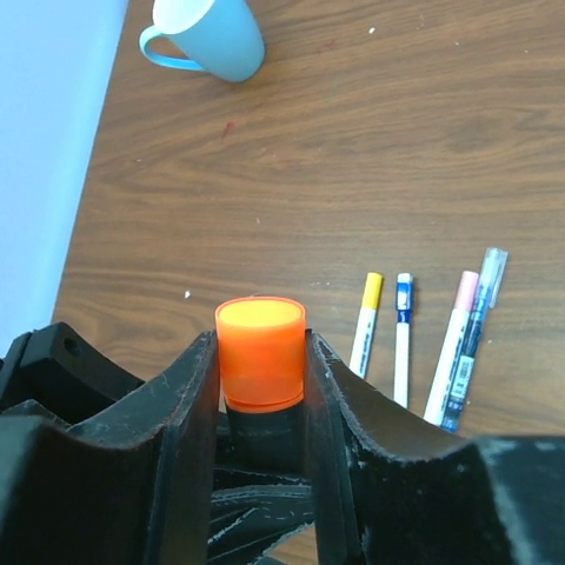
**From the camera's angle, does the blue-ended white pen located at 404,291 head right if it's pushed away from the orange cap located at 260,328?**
yes

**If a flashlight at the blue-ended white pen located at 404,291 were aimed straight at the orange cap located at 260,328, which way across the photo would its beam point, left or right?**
left

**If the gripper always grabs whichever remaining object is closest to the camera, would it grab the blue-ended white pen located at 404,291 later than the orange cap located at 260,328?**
yes

